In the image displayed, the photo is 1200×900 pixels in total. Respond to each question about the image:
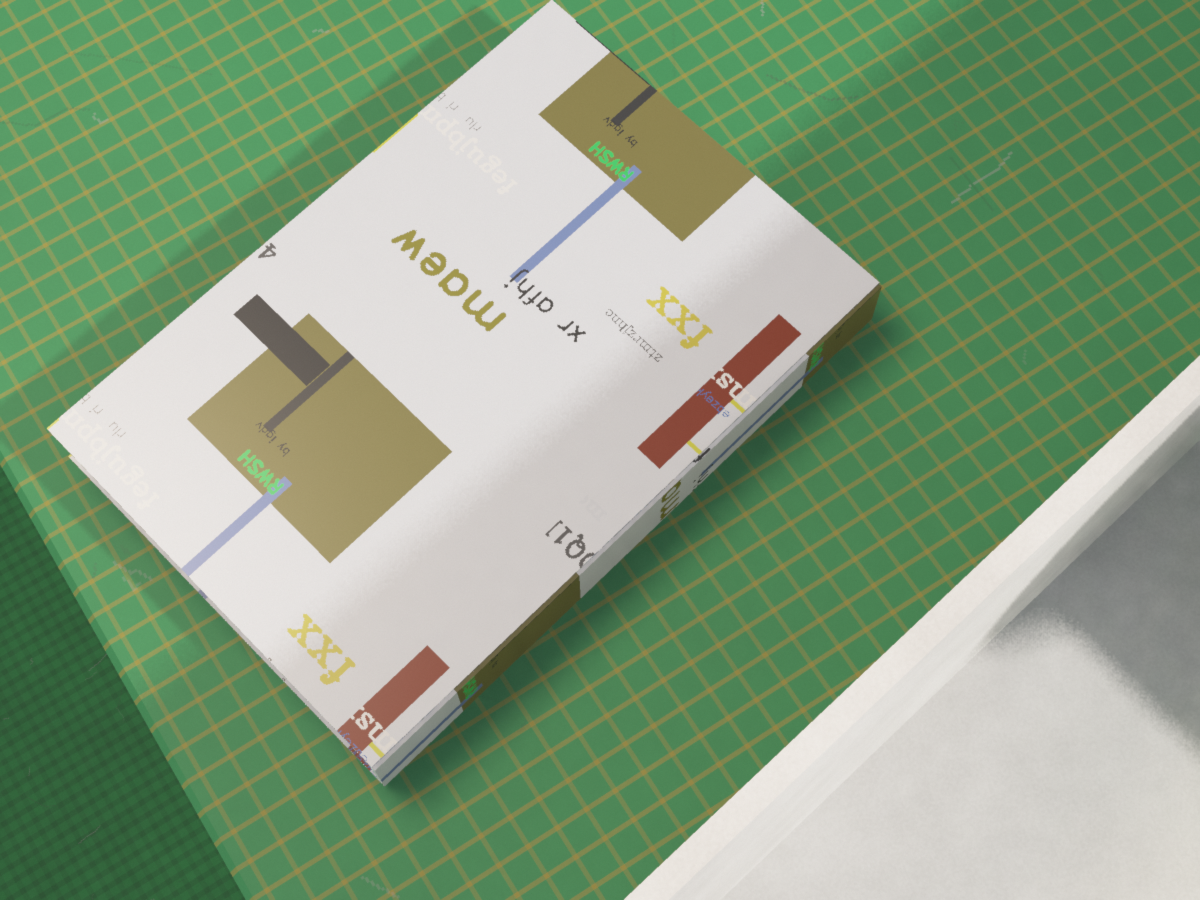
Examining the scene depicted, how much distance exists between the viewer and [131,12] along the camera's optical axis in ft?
1.803

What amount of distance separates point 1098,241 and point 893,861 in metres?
0.180

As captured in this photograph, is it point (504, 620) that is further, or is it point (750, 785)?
point (504, 620)

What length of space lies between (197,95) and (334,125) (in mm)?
40

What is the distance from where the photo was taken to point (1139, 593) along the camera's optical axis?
0.484m

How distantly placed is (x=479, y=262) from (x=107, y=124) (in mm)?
122

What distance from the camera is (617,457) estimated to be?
478mm

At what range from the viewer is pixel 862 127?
0.535 metres

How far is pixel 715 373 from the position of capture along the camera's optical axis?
1.595 feet

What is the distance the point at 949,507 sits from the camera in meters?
0.496

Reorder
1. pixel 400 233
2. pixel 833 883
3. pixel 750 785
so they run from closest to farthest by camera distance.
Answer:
1. pixel 750 785
2. pixel 833 883
3. pixel 400 233

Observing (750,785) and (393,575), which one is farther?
(393,575)

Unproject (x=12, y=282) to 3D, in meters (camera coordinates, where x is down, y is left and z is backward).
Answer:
(-0.046, 0.160, -0.520)

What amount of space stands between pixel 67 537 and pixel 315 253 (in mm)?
98

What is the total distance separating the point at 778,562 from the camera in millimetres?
491

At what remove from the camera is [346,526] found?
473 mm

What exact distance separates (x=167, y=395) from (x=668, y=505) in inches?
5.13

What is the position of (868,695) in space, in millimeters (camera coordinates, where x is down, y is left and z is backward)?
(46, -50, -357)

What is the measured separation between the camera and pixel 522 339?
0.490 m

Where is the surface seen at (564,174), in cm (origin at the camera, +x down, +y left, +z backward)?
(-7.3, 0.9, -50.6)

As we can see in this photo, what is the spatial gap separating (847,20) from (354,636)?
0.229m

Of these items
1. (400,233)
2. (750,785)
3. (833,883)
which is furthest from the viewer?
(400,233)
